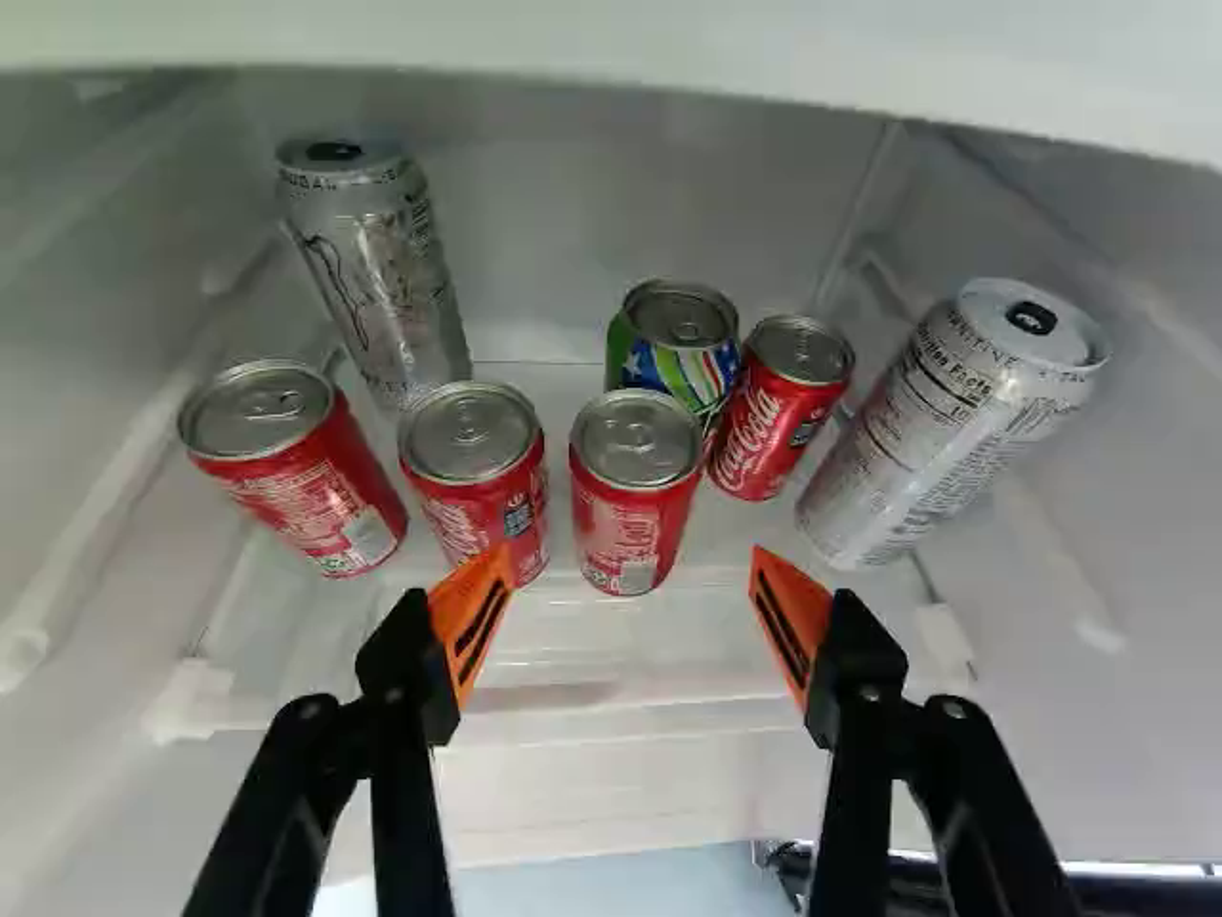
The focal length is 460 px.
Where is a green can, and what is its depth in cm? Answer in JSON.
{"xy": [673, 339], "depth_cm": 20.6}
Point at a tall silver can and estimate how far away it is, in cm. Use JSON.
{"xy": [999, 363], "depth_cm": 15.7}
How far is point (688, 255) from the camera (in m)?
0.32
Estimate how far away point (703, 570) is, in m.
0.27
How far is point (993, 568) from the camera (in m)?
0.23
